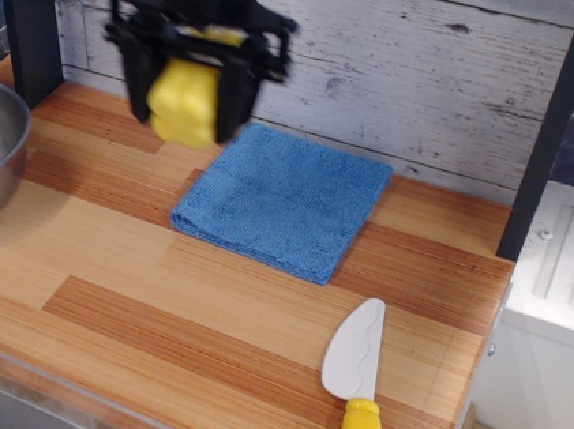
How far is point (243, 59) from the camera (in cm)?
39.8
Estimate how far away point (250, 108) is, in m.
0.44
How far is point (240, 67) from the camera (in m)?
0.40
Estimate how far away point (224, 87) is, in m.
0.41
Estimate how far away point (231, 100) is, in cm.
41.4
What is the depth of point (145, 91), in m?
0.44
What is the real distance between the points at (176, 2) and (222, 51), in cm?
3.3
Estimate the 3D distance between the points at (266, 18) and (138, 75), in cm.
7.4
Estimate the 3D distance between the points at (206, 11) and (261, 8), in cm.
3.0
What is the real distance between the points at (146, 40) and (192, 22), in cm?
3.1
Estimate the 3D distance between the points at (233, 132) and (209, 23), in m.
0.06
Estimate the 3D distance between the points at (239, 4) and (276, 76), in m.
0.04
